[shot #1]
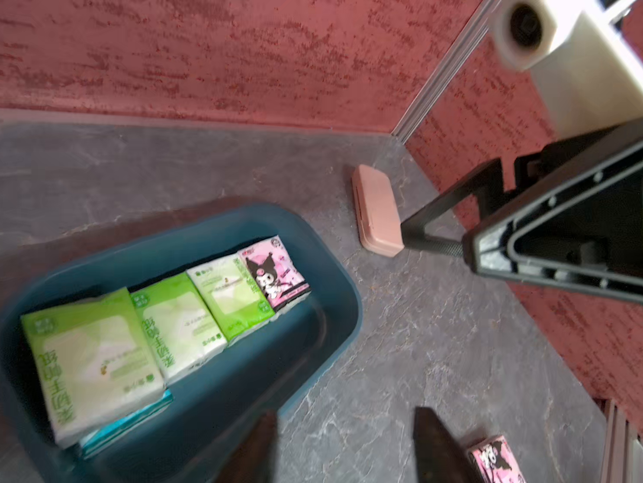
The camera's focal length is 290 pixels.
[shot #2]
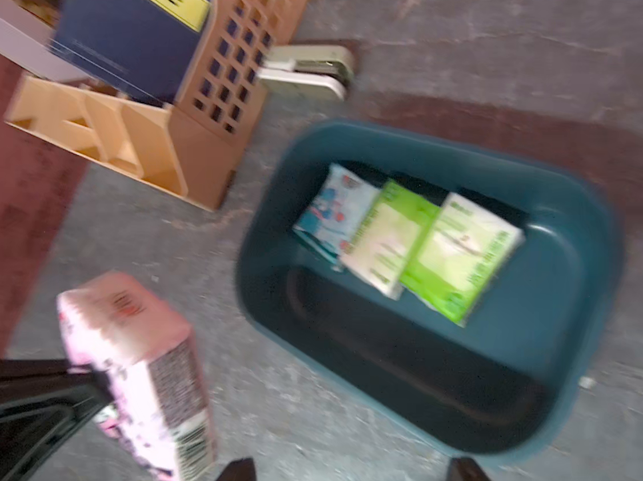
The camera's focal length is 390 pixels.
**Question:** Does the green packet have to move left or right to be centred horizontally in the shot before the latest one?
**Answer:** right

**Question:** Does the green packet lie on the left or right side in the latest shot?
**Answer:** right

